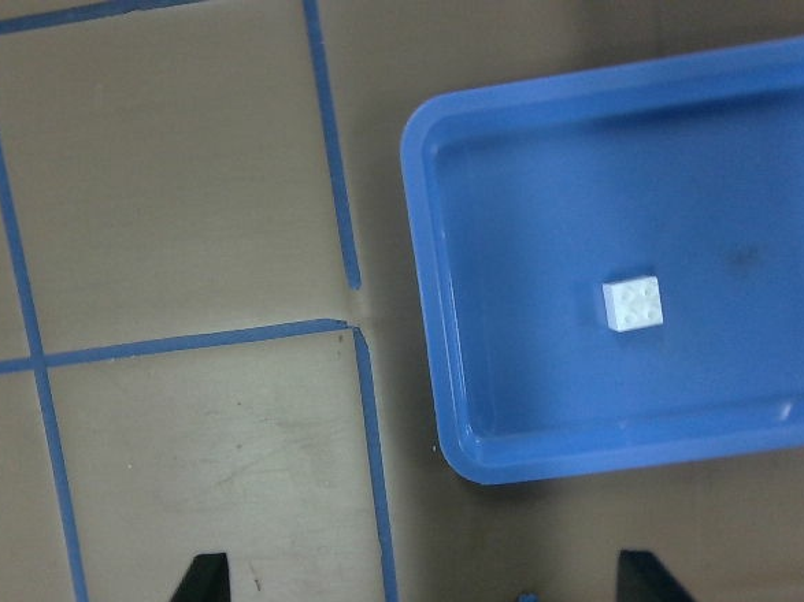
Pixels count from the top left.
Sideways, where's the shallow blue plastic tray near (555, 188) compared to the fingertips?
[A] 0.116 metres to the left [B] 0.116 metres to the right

[B]

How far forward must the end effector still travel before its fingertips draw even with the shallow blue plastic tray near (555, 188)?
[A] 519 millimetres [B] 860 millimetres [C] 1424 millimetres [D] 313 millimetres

[D]

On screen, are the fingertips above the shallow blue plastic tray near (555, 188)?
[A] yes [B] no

[B]

